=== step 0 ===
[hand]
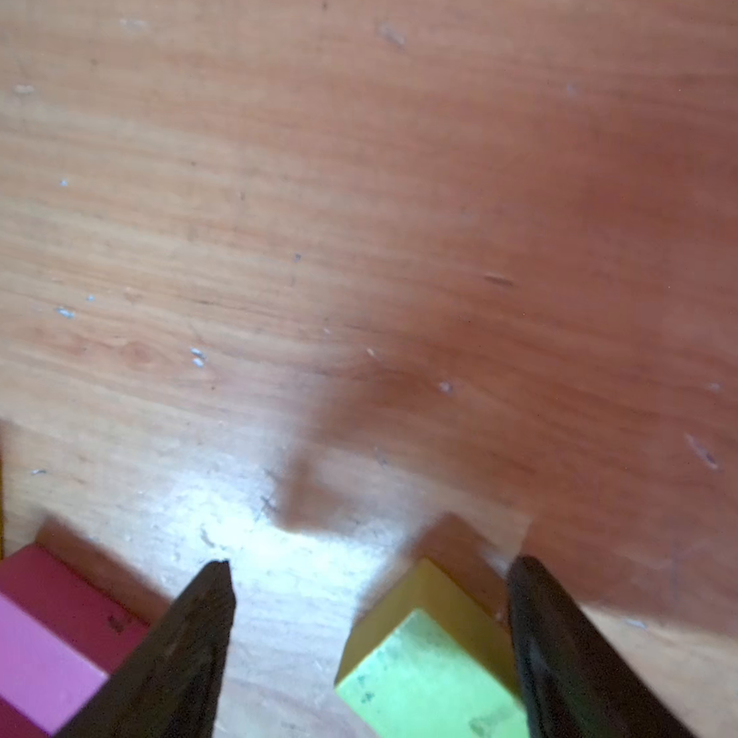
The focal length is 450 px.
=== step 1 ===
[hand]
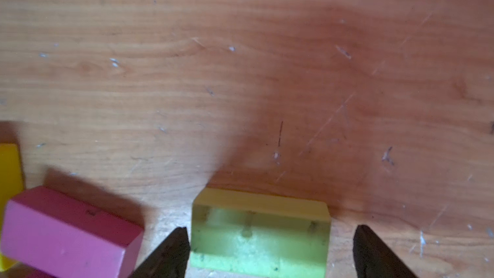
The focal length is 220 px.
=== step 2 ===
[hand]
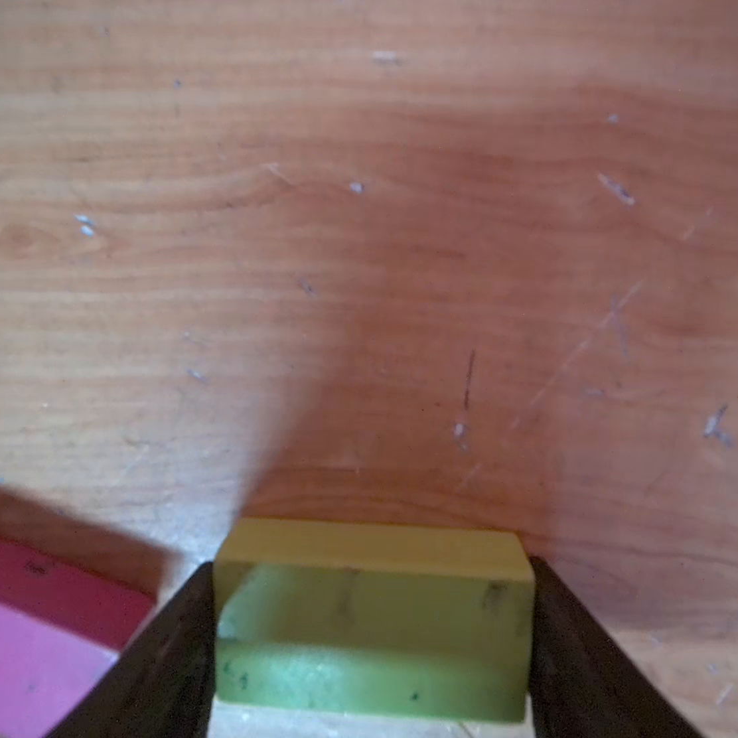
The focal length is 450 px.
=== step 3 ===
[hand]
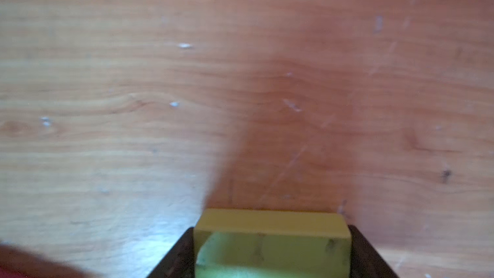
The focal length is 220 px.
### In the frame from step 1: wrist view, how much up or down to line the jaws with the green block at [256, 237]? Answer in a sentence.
Go 0.6 centimetres up.

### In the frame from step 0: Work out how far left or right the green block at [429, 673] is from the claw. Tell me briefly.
1.1 centimetres right, more or less.

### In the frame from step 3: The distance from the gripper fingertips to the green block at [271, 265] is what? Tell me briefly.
About 1.4 centimetres from the green block at [271, 265].

